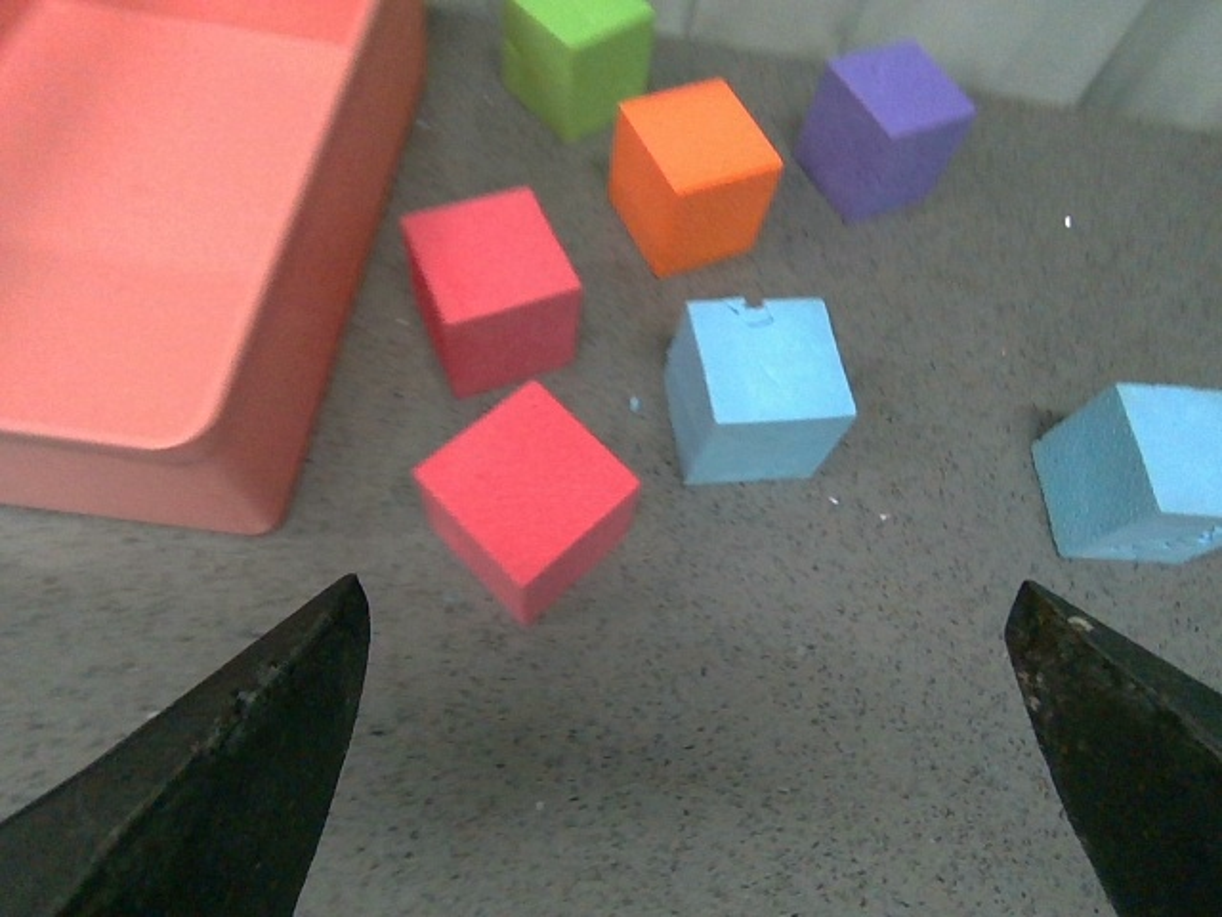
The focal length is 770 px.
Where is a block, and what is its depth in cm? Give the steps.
Pixel: (694, 161)
Edge pixels: (667, 90), (721, 259)
Size in pixels = √((721 − 667)² + (259 − 90)²) = 177 px
Physical size ≈ 8.6 cm
Depth = focal length × physical size / size in pixels = 770 × 8.6 / 177 = 37.4 cm
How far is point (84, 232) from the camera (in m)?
0.372
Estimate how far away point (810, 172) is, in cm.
44.7
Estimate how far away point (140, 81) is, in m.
0.424
